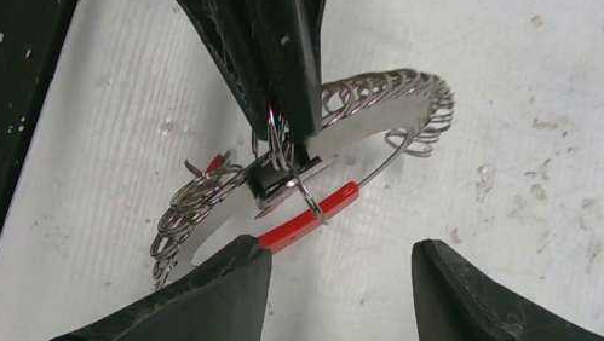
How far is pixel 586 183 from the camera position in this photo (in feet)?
0.93

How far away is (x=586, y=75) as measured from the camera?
294 millimetres

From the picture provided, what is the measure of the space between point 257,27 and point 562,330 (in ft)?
0.27

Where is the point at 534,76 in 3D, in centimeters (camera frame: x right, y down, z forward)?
(13.3, -5.4, 29.1)

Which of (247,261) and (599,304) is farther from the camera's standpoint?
(599,304)

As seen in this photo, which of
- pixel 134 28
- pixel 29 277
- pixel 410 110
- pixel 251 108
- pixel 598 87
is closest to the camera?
pixel 251 108

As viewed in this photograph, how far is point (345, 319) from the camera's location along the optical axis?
0.26m

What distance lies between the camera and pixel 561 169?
28.4 centimetres

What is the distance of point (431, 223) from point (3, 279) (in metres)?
0.21

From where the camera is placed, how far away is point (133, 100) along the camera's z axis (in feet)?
0.88

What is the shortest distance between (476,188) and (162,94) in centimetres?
17.0

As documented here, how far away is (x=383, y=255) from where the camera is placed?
268 mm

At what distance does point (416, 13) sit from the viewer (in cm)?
28.9

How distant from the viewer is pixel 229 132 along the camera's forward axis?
0.884 ft

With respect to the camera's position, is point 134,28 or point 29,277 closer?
point 29,277

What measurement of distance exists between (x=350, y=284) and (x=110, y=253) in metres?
0.12

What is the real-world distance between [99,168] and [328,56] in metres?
0.13

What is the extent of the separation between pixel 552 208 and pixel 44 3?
0.28m

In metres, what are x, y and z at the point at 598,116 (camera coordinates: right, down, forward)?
(0.173, -0.031, 0.291)

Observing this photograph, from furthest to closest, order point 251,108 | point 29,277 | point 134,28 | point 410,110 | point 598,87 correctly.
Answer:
point 598,87, point 134,28, point 29,277, point 410,110, point 251,108

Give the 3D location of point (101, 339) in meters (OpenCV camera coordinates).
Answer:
(-0.029, 0.025, 0.078)

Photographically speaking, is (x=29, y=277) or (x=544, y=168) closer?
(x=29, y=277)

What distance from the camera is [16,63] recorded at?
10.43 inches
